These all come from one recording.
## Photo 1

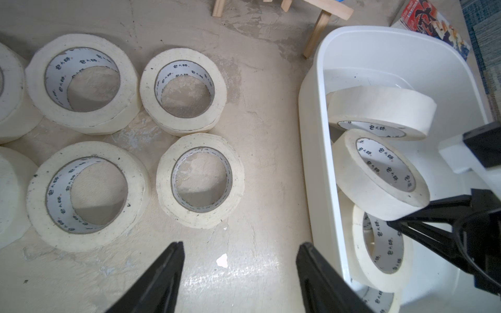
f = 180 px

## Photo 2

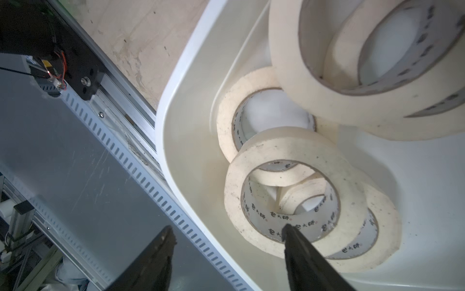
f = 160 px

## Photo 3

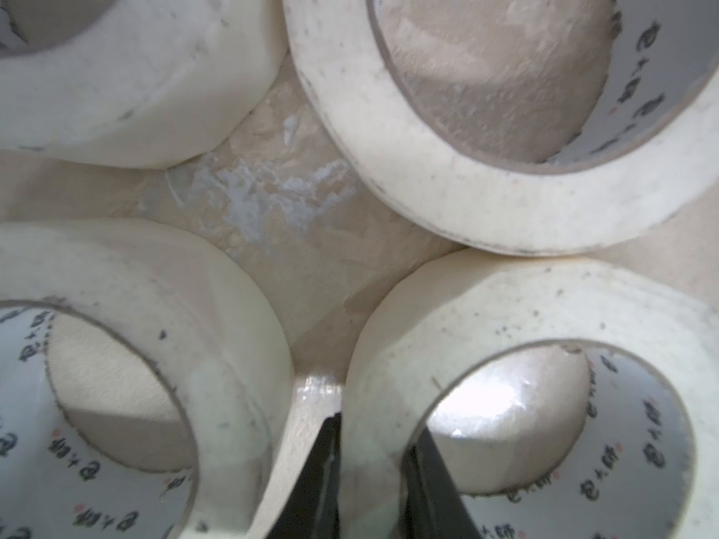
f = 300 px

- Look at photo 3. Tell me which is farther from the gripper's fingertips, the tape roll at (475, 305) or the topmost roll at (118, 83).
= topmost roll
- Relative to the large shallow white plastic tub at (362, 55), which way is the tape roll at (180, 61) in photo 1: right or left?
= left
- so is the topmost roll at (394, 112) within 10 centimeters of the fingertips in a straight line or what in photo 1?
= no
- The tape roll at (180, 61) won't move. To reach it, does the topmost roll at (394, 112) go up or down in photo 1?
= up
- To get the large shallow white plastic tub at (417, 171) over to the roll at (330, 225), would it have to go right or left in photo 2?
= left
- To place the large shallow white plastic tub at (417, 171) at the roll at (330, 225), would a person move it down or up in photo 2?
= down
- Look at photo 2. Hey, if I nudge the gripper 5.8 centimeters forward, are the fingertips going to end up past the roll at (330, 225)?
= yes
